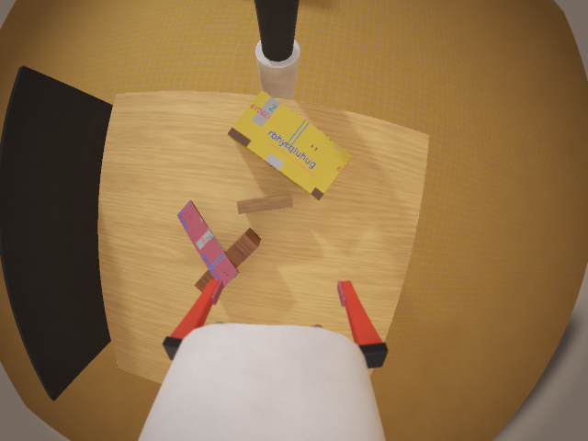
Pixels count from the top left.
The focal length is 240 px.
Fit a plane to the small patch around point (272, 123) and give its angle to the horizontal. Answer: 0°
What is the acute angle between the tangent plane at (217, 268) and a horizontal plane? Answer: 29°
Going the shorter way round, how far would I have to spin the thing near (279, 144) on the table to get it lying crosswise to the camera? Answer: 36°
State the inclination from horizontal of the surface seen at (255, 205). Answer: 1°
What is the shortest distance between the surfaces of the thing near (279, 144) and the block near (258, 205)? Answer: 1.9 cm
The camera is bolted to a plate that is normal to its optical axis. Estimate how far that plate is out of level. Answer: 8°
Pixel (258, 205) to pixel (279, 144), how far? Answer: 10.7 cm
